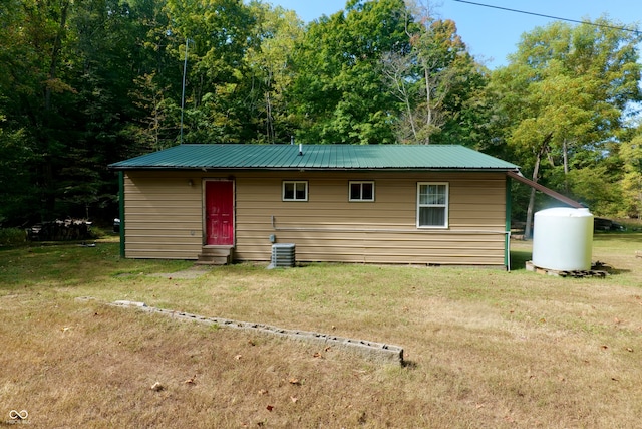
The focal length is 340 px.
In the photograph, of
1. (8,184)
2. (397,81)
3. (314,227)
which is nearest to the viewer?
(314,227)

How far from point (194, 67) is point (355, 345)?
23.3 meters

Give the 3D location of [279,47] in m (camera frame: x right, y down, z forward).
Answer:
(-2.83, -11.34, 23.19)

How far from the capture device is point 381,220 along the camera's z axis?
886 centimetres

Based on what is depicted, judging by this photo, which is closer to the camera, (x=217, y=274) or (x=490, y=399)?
(x=490, y=399)

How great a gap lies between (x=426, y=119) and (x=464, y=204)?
1144 cm

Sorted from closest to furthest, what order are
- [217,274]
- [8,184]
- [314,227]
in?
[217,274] < [314,227] < [8,184]

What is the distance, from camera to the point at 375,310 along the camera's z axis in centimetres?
489

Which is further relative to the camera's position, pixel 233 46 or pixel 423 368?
pixel 233 46

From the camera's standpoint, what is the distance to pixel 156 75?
71.7 feet

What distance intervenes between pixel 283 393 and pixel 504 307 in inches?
155

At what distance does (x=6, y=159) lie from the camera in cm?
1224

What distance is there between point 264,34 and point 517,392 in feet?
94.2

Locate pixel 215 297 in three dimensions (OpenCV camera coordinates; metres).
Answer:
(-1.68, 1.32, 5.42)

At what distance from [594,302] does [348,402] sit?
5085 mm

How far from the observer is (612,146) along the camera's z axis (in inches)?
939

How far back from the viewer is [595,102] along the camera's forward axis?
1866 centimetres

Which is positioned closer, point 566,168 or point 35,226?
point 35,226

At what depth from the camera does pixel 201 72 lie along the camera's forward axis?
875 inches

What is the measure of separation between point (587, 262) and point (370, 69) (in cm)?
1593

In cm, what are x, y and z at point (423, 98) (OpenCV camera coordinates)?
(583, -654, 1931)

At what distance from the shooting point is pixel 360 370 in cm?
307

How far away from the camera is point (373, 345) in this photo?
10.8ft
